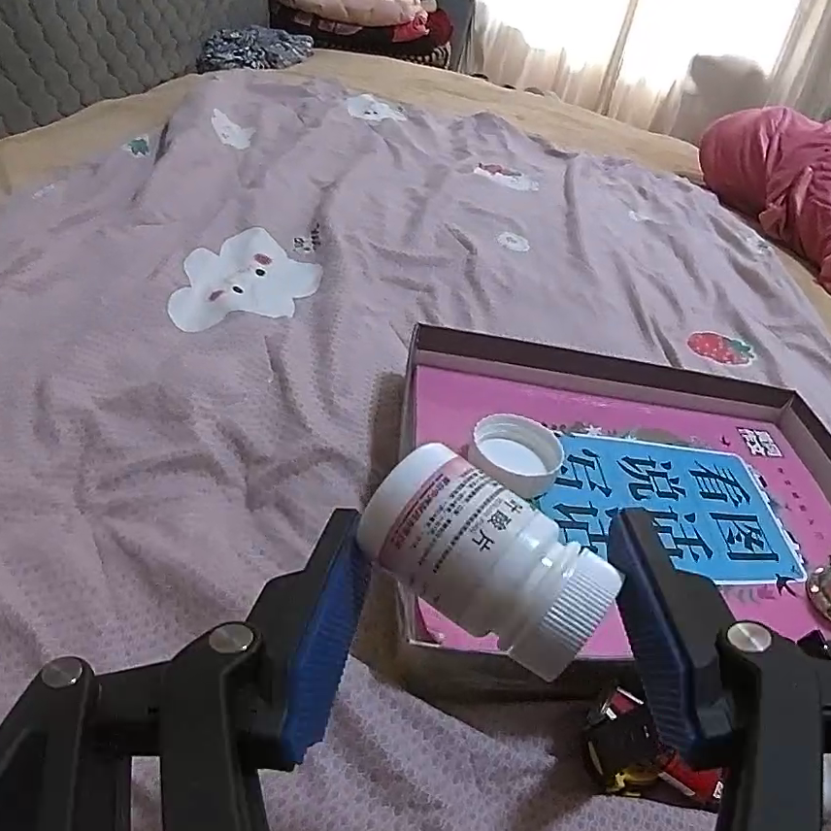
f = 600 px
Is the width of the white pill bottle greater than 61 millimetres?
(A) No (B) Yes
(A)
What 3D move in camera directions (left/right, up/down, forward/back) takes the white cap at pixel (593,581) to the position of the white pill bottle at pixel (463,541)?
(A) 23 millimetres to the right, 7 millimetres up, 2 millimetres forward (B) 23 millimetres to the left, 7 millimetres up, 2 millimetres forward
(B)
